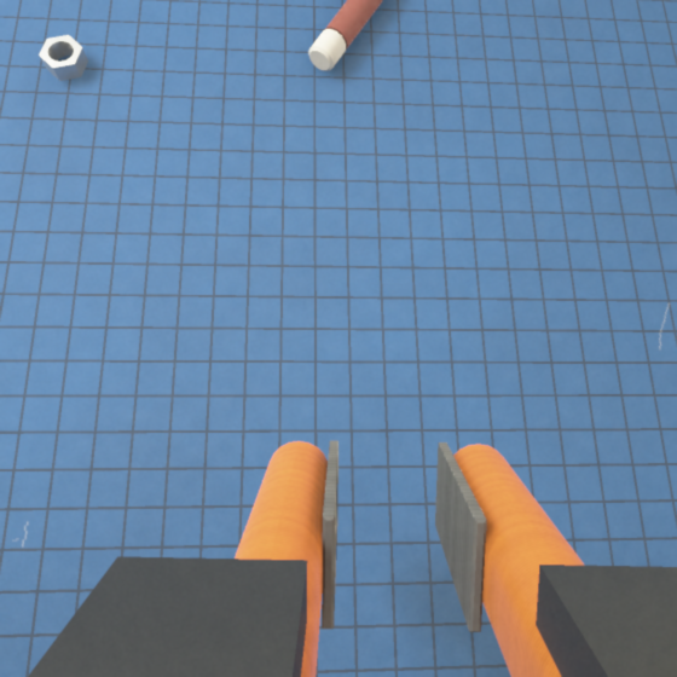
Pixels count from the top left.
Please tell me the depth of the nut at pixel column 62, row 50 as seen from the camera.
Depth: 0.215 meters.

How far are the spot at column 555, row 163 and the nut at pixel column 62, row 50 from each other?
Best guess: 0.182 meters.

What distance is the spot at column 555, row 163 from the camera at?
0.218 meters.

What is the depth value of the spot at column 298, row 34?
Its depth is about 0.228 meters.

